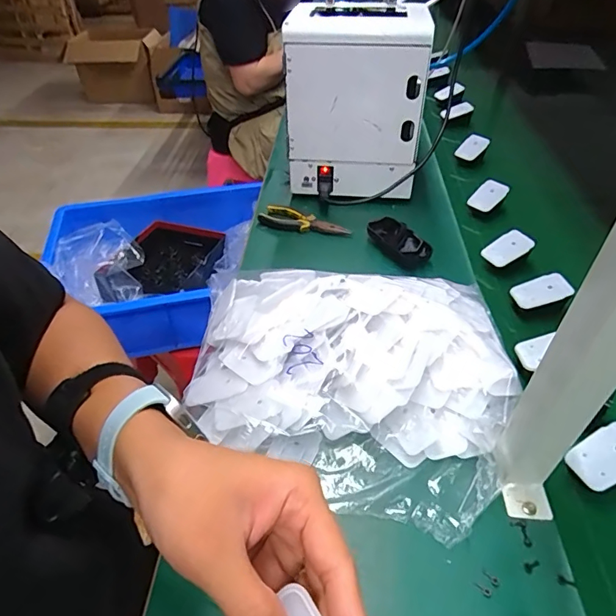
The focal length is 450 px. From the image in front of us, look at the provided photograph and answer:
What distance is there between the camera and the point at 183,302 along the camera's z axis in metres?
0.832

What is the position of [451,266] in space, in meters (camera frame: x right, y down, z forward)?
(0.212, -0.061, 0.672)

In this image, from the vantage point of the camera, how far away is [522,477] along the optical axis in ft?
1.392

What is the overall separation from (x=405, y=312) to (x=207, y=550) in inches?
14.15

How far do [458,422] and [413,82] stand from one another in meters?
0.492

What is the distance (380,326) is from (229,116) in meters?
1.217

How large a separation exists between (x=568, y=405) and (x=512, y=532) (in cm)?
12.4

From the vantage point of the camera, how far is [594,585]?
0.375 m

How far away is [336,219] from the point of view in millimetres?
754

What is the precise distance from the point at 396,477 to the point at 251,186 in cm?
81.1

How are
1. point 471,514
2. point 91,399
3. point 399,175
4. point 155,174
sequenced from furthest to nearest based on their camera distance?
point 155,174 > point 399,175 > point 471,514 > point 91,399

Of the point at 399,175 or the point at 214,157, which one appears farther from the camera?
the point at 214,157

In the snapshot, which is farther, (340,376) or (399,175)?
(399,175)

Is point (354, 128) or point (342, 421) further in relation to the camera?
point (354, 128)

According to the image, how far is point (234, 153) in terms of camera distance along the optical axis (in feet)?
4.857

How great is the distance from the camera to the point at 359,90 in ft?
2.249

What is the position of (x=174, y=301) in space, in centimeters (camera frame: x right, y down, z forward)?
(-24.6, -1.2, 83.7)

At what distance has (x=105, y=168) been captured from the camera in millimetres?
2630

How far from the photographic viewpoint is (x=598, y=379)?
1.161ft

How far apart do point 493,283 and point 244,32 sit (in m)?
1.059

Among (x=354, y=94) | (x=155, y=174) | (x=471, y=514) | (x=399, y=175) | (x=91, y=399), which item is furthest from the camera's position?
(x=155, y=174)

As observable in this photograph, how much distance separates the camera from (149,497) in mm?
216

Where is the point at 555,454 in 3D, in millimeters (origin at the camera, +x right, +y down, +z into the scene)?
(220, 130, 403)
